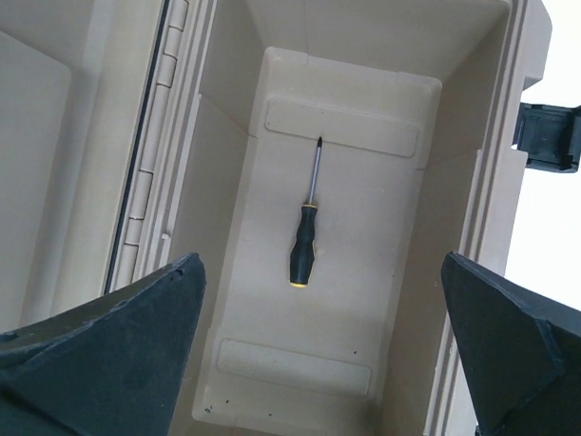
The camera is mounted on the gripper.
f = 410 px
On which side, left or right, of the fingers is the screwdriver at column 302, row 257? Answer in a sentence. In the photo, the screwdriver at column 302, row 257 is found to the left of the gripper.
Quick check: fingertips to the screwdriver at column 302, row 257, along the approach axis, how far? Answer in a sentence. The forward distance from the fingertips along the gripper's axis to the screwdriver at column 302, row 257 is 149mm.
